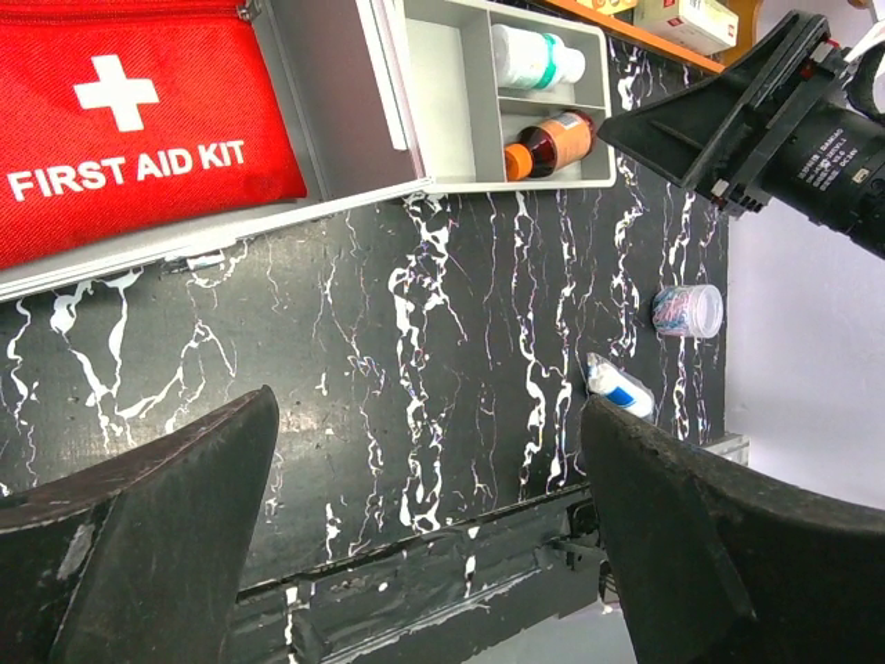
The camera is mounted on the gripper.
(1) Looking at the image, is the red pouch situated on the gripper's left or right? Tell me briefly.
Solution: Left, that's it.
(2) In order to align with the white cross, should the arm translate left or right? Tell me briefly.
Solution: Left, that's it.
